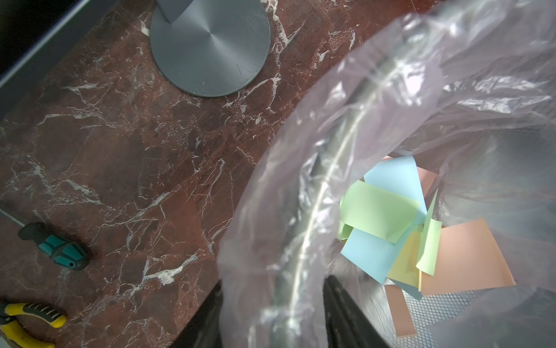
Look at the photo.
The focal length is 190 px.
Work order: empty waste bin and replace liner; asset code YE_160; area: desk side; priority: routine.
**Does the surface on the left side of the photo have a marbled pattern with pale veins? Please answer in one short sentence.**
Yes, the surface has a marbled pattern with pale veins.

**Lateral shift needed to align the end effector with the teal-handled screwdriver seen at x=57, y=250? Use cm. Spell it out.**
Left: thirty-one centimetres.

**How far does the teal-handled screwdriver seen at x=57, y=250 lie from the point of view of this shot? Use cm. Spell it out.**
Twenty-eight centimetres.

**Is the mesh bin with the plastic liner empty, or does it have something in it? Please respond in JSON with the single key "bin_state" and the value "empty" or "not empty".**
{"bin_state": "not empty"}

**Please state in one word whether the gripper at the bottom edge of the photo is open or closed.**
Open

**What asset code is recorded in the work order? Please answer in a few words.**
Asset code YE_160

